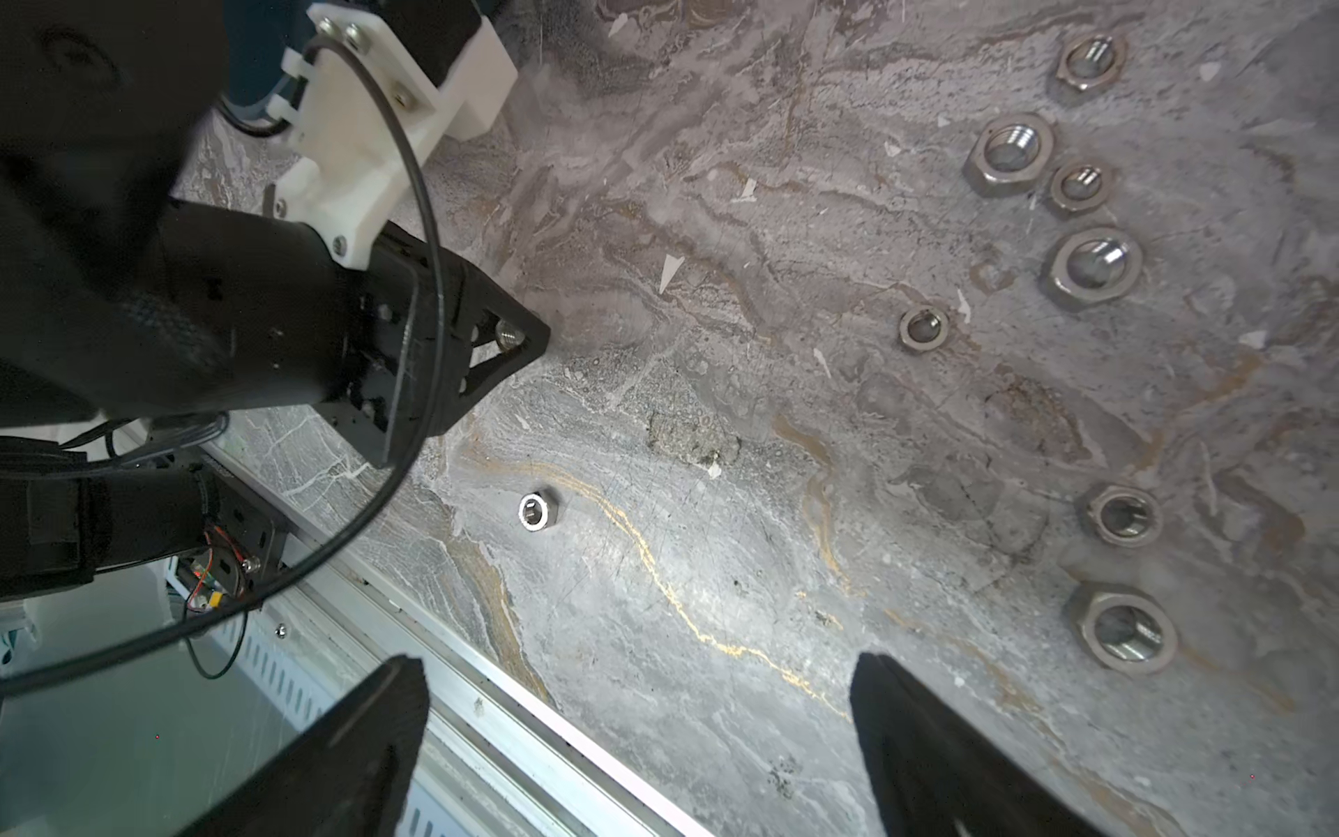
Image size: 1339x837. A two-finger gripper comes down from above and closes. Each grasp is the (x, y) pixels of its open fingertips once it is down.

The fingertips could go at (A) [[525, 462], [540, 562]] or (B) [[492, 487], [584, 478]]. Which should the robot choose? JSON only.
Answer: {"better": "A", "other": "slips"}

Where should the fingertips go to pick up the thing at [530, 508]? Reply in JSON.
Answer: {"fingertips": [[533, 472], [547, 550]]}

